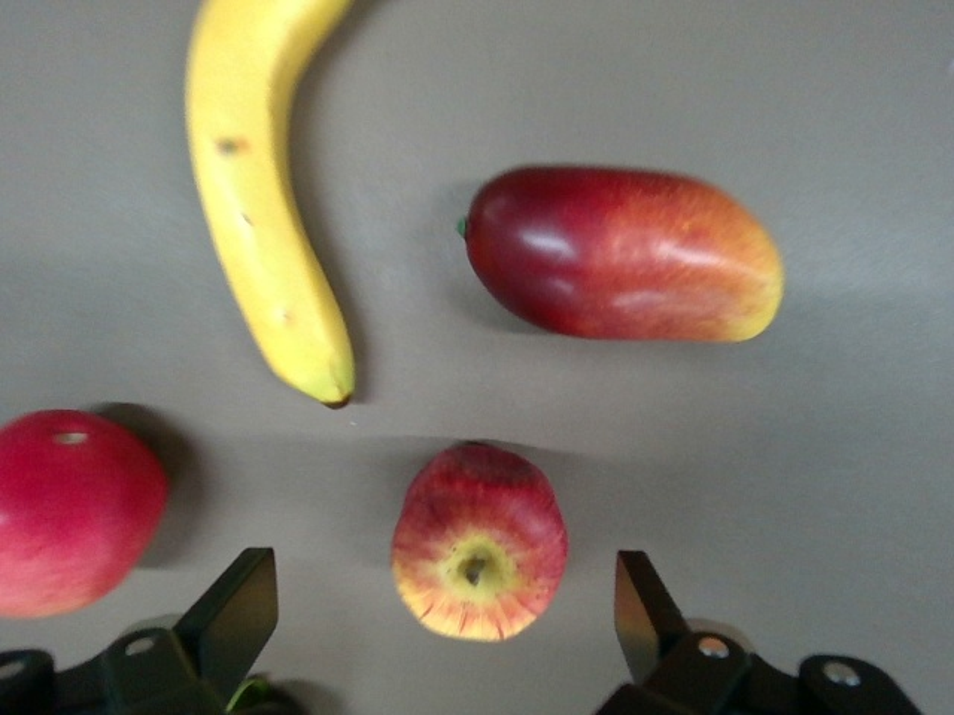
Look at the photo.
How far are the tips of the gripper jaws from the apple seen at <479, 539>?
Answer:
42 mm
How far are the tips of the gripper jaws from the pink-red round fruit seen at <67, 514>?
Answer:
148 mm
